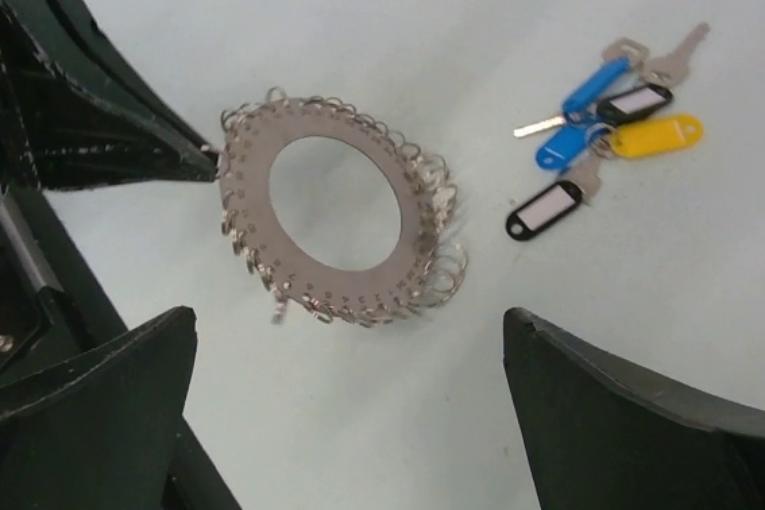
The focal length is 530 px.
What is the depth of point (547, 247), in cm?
30.4
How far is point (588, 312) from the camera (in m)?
0.282
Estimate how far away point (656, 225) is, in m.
0.287
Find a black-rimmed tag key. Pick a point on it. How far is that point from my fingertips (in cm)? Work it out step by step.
Where the fingertips would meet: at (346, 318), depth ≈ 14.9 cm
Black-rimmed tag key: at (629, 107), depth ≈ 30.6 cm
Forward = object depth − fingertip depth = 30.6 − 14.9 = 15.7 cm
Right of the fingertips ≈ 16.4 cm
Down from the fingertips ≈ -10.6 cm
Distance = √(forward² + right² + down²) = √(15.7² + 16.4² + (-10.6)²) = 25.1 cm
